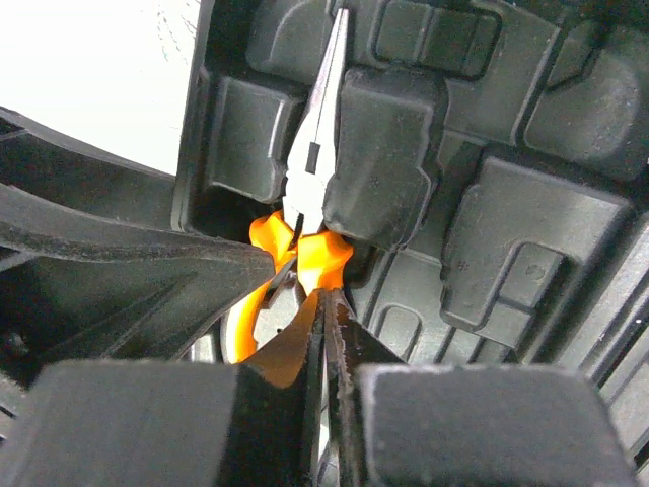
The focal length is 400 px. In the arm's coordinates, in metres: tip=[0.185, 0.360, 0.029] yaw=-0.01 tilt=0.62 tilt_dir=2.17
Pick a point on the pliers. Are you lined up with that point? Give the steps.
Pliers: pixel (291, 233)
Where the gripper would land if lowered vertically: (340, 281)
Gap right in the image ~ -0.015 m
Gap up in the image ~ 0.023 m
Image right, in the arm's axes = (cos(yaw), sin(yaw)) = (cos(-0.01), sin(-0.01)) = (1.000, -0.010)
Image up, in the arm's axes = (-sin(yaw), cos(yaw)) = (0.010, 1.000)
Move = gap right * image right + gap up * image up = -0.015 * (1.000, -0.010) + 0.023 * (0.010, 1.000) = (-0.015, 0.023) m
Target = tip + move = (0.185, 0.360) + (-0.015, 0.023) = (0.170, 0.383) m
Distance to move = sqrt((-0.015)**2 + 0.023**2) = 0.027 m
Lined up (within 0.02 m)? 0.027 >= 0.02, so no
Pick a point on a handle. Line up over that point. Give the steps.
Handle: pixel (322, 253)
Where the gripper would land if lowered vertically: (340, 281)
Gap right in the image ~ -0.001 m
Gap up in the image ~ 0.018 m
Image right, in the arm's axes = (cos(yaw), sin(yaw)) = (cos(-0.01), sin(-0.01)) = (1.000, -0.010)
Image up, in the arm's axes = (-sin(yaw), cos(yaw)) = (0.010, 1.000)
Move = gap right * image right + gap up * image up = -0.001 * (1.000, -0.010) + 0.018 * (0.010, 1.000) = (-0.001, 0.018) m
Target = tip + move = (0.185, 0.360) + (-0.001, 0.018) = (0.184, 0.378) m
Distance to move = sqrt((-0.001)**2 + 0.018**2) = 0.018 m
Lined up before the move (within 0.02 m)? 0.018 < 0.02, so yes
